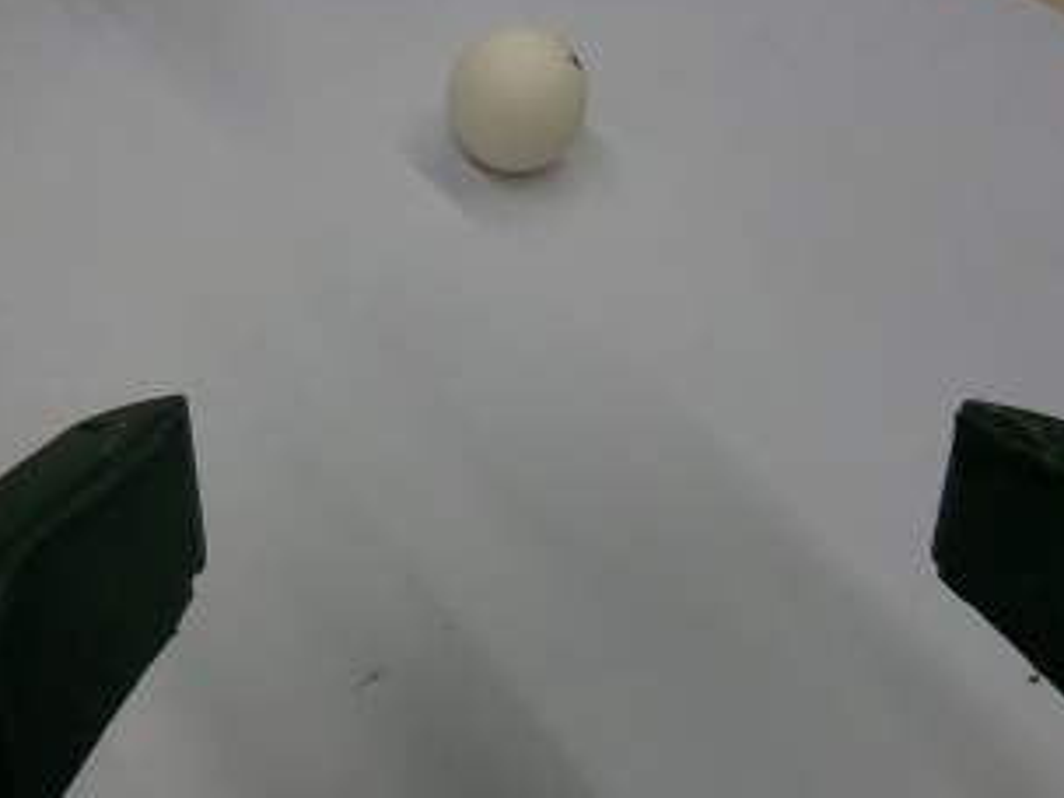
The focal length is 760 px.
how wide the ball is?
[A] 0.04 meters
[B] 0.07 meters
[A] 0.04 meters

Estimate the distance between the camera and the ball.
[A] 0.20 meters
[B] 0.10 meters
[A] 0.20 meters

